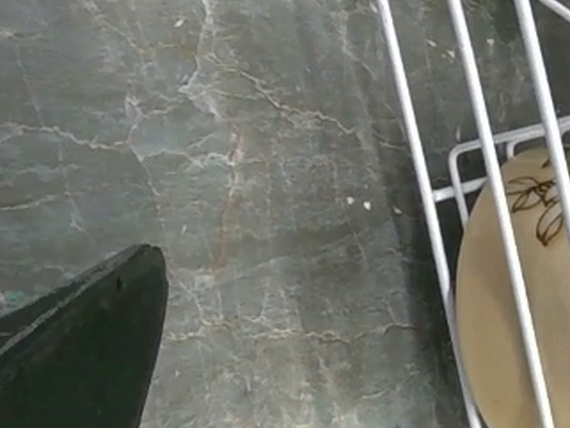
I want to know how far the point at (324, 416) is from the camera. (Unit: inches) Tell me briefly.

The point at (324, 416) appears at a camera distance of 9.4 in.

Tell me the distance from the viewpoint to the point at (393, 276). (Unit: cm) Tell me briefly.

Along the camera's viewing axis, the point at (393, 276) is 26.2 cm out.

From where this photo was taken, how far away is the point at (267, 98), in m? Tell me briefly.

From the viewpoint of this photo, the point at (267, 98) is 0.241 m away.

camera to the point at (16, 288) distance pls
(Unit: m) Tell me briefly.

Seen from the camera, the point at (16, 288) lies at a depth of 0.195 m.

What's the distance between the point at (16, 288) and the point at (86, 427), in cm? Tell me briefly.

distance from the point at (16, 288) to the point at (86, 427) is roughly 8.6 cm

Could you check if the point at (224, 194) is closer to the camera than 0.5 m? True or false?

True.

